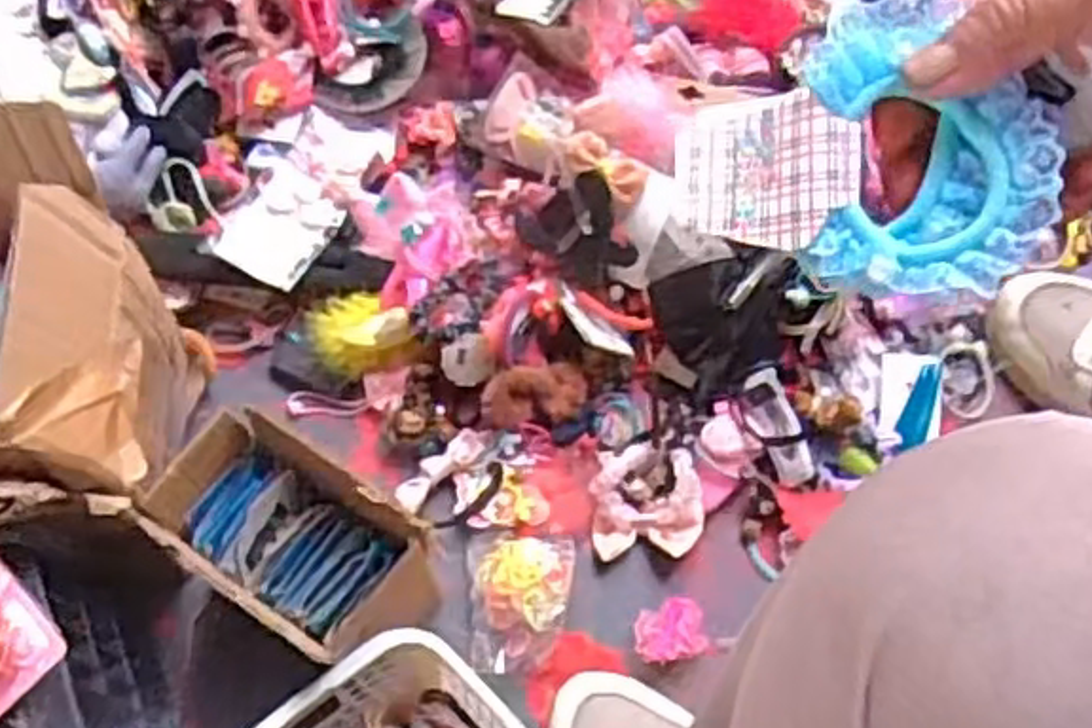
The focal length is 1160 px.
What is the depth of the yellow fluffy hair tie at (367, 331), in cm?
76.5
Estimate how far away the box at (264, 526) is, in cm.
68.0
